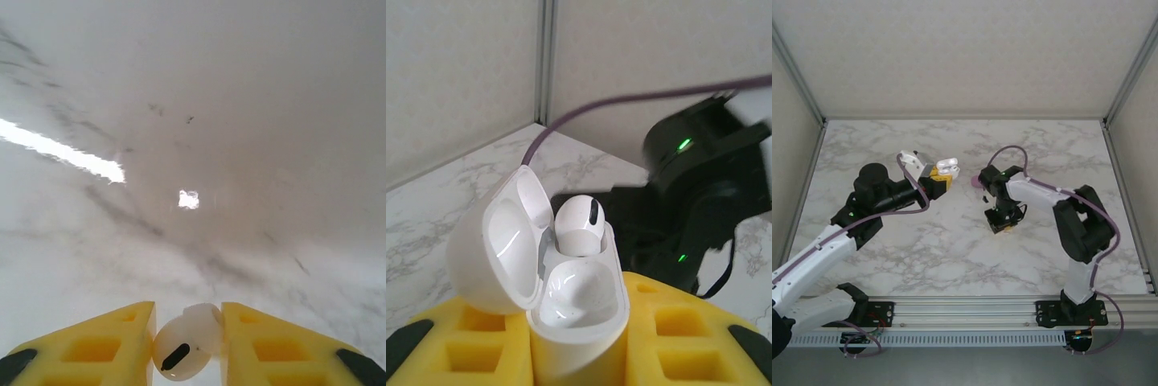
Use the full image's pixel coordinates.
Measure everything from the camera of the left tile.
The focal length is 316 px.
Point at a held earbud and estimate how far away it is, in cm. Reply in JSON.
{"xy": [183, 354], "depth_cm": 8.2}
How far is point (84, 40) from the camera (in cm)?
7.7
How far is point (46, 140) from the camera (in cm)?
9.1
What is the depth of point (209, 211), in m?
0.101
